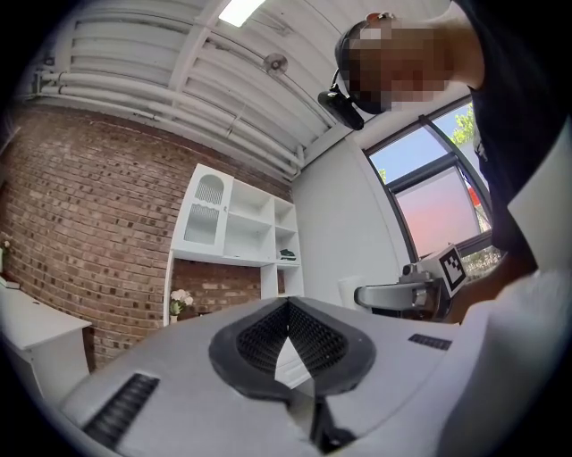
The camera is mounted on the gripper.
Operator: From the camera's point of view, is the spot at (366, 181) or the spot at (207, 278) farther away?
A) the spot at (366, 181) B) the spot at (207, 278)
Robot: A
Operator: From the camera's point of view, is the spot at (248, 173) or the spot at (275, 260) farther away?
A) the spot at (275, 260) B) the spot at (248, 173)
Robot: B
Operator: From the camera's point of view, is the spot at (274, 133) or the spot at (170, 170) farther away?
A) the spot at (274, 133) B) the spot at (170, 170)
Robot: A
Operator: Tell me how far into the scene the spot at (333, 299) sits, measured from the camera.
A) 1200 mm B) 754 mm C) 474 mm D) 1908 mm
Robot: A
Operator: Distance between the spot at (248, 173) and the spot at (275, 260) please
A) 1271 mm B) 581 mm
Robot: A
